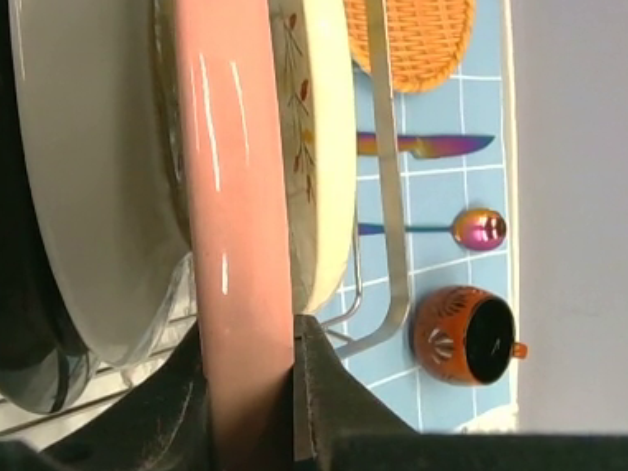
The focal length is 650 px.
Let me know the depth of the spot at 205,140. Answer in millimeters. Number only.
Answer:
92
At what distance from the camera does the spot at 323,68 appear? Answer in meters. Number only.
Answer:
0.209
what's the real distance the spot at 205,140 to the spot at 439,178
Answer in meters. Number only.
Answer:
0.493
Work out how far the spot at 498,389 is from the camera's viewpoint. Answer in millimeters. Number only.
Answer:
644
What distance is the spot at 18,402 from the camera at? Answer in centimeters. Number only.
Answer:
18.7
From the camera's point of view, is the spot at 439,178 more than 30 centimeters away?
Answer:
yep
